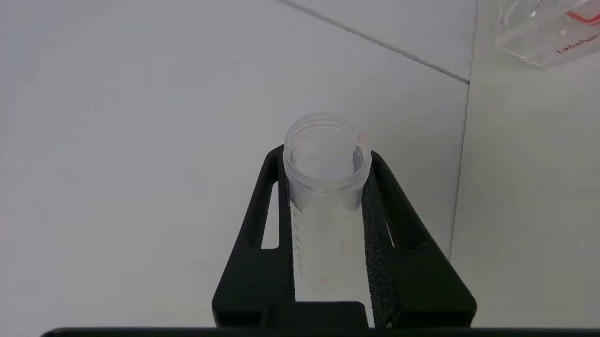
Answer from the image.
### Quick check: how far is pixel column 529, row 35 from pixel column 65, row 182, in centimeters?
about 42.4 centimeters

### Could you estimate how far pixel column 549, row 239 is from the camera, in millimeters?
about 285 millimeters

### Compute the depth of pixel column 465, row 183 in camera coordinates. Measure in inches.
about 15.6 inches

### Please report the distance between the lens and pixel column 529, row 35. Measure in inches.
about 10.7 inches

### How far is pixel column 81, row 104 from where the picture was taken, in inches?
about 10.0 inches

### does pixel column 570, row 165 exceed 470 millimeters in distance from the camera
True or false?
false

